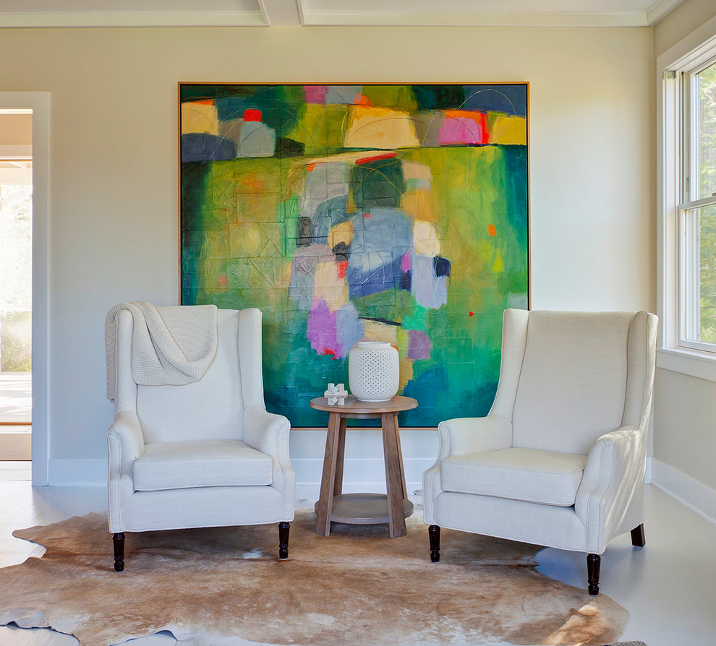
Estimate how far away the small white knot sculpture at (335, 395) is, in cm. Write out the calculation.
Opposite edges: (324, 394), (347, 394)
Physical span: about 11.4 cm
Span in the image = 347 - 324 = 23 px
Focal length: about 610 px
Depth = focal length * physical span / span in the image = 610 * 11.4 / 23 = 302.3 cm
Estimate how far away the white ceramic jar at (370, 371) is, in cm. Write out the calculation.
Opposite edges: (373, 341), (373, 402)
Physical span: about 28.8 cm
Span in the image = 402 - 341 = 61 px
Depth = focal length * physical span / span in the image = 610 * 28.8 / 61 = 288.0 cm
